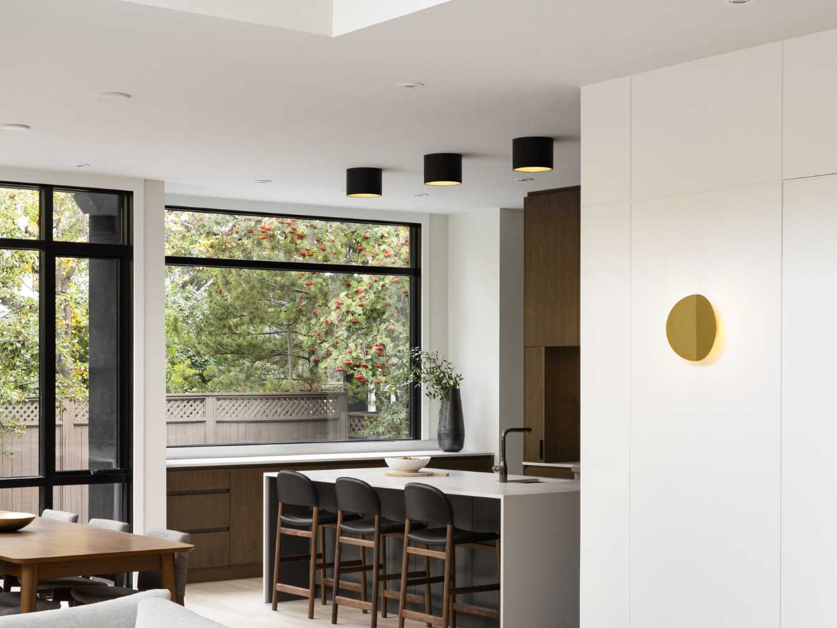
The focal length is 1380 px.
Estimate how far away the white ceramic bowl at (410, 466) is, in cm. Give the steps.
Edges: (384, 459), (430, 459)
Real size: about 28.1 cm
Apparent size = 430 - 384 = 46 px
Depth = focal length * real size / apparent size = 1380 * 28.1 / 46 = 843.0 cm
